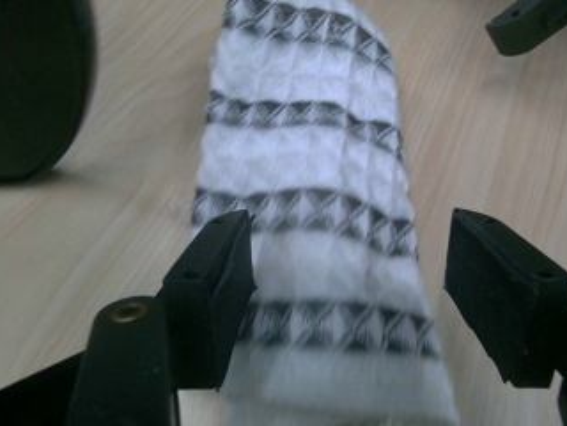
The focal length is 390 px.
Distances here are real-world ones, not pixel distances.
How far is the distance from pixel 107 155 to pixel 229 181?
0.052 metres

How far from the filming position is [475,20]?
19.3 centimetres

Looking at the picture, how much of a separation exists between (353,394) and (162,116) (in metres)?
0.130

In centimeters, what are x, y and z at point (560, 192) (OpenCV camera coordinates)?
(11.2, -0.8, 14.6)

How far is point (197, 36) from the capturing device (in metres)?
0.188

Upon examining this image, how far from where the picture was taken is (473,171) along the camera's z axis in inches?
5.95

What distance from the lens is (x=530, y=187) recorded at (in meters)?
0.147

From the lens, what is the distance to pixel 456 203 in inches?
5.70

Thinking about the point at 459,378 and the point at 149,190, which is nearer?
the point at 459,378

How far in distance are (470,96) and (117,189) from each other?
6.11 inches

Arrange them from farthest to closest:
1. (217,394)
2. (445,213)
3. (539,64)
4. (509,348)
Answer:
(539,64) → (445,213) → (217,394) → (509,348)

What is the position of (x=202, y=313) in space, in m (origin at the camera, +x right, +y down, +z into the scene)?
(-0.014, 0.017, 0.067)

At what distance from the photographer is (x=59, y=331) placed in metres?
0.128

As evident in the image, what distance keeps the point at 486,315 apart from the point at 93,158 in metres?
0.148

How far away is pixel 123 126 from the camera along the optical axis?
0.164 metres

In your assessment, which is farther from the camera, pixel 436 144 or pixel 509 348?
pixel 436 144

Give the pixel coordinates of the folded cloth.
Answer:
[319,220]

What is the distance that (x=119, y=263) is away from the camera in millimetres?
137
